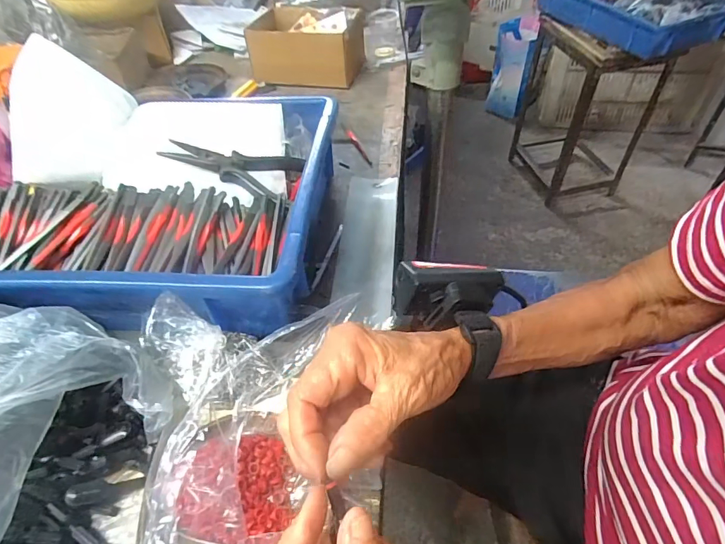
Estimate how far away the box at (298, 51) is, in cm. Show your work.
Edges: (245, 43), (365, 50)
Real span ~ 17.5 cm
Apparent span = sqrt((365 - 245)**2 + (50 - 43)**2) = 120 px
Focal length ~ 440 px
Distance = focal length * real span / apparent span = 440 * 17.5 / 120 = 64.2 cm
